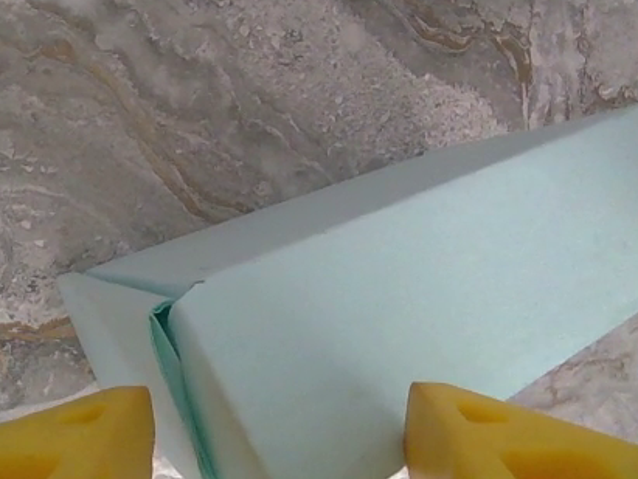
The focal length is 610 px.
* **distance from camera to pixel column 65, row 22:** 182 mm
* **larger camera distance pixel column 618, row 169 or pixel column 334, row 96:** pixel column 334, row 96
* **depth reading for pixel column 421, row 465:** 88 mm
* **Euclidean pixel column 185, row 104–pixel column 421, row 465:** 151 mm
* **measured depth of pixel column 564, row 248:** 133 mm
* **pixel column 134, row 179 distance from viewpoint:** 195 mm
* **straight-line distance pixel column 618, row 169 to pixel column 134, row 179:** 139 mm
